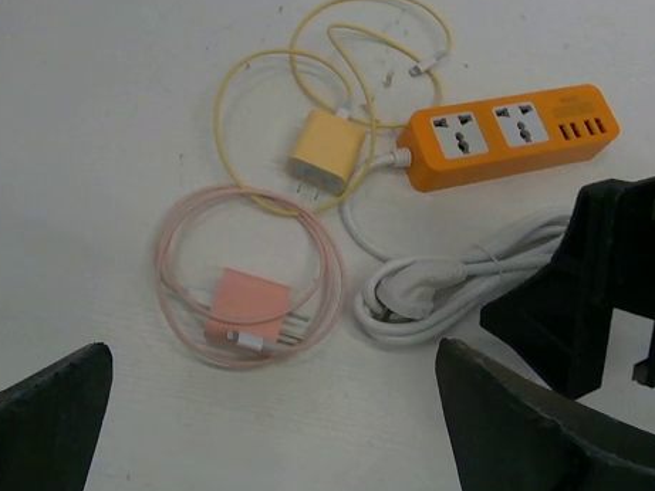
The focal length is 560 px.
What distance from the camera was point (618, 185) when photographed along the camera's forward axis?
0.222 metres

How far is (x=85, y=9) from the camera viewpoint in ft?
1.321

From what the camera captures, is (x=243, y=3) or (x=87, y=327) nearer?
(x=87, y=327)

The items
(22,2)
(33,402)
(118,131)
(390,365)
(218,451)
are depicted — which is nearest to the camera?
(33,402)

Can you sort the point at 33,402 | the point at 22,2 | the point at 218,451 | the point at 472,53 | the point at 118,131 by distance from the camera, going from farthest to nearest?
the point at 472,53 > the point at 22,2 > the point at 118,131 > the point at 218,451 > the point at 33,402

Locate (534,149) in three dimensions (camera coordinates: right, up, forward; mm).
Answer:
(143, 66, 389)

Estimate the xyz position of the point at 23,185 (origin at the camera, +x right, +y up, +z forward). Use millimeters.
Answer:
(-194, 38, 344)

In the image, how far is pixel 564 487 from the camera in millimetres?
80

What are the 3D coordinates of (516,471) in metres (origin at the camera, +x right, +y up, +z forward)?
(0.033, -0.040, 0.096)

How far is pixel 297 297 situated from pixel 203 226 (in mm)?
76

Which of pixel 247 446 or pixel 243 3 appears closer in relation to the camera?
pixel 247 446

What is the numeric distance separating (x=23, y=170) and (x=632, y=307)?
0.351 meters

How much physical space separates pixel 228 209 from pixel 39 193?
0.120m

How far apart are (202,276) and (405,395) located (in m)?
0.145

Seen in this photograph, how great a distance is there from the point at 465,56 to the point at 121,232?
0.982 feet

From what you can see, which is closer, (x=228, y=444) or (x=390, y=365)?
(x=228, y=444)

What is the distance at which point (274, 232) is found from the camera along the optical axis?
36.3 centimetres

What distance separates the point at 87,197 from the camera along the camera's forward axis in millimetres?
349

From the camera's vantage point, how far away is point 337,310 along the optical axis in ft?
1.127

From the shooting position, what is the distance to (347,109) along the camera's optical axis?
0.400 meters

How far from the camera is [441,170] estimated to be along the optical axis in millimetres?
370

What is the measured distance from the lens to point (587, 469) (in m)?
0.074

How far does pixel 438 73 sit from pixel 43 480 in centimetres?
40.7
